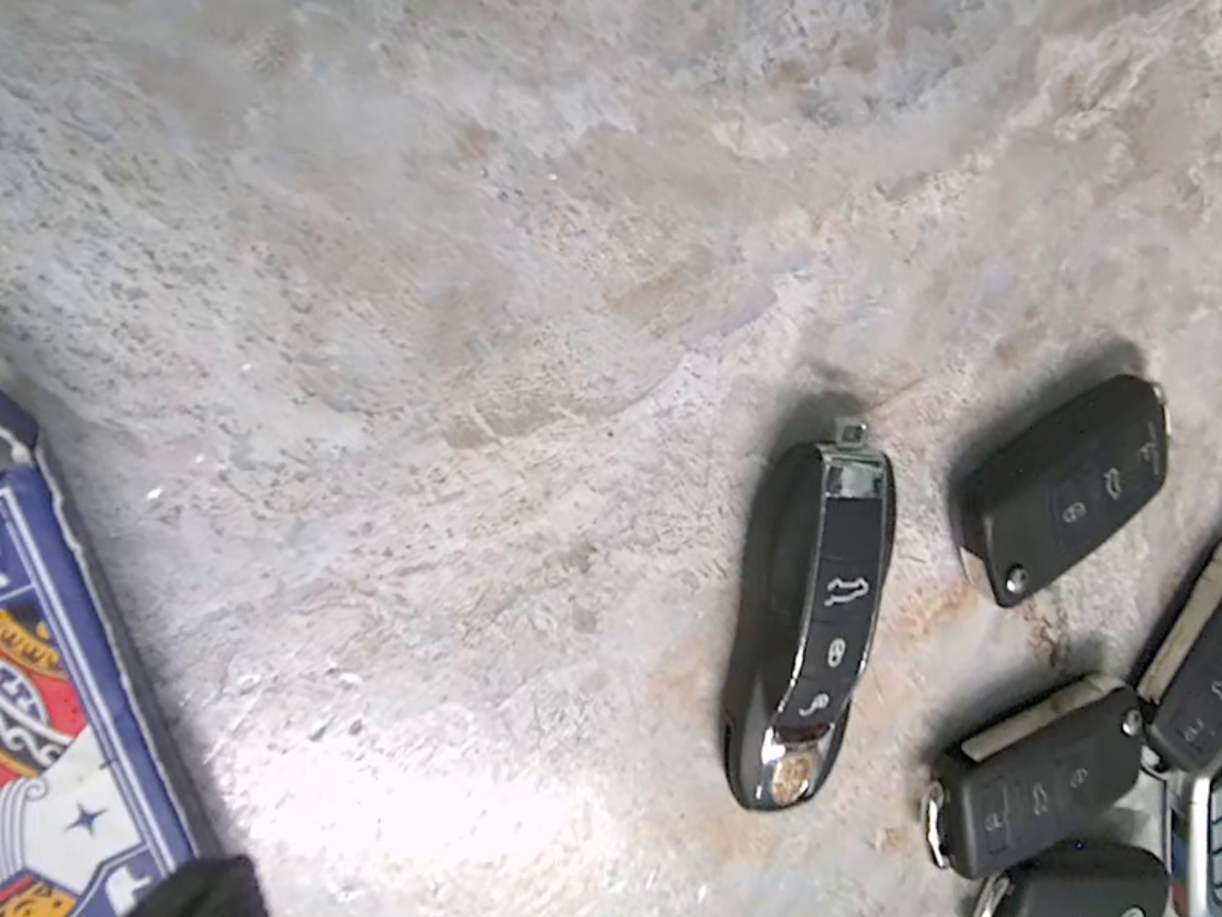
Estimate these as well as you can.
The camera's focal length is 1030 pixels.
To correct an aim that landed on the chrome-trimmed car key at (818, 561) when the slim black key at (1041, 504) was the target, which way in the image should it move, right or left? Right.
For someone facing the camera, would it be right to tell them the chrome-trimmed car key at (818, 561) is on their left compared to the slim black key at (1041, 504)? No.
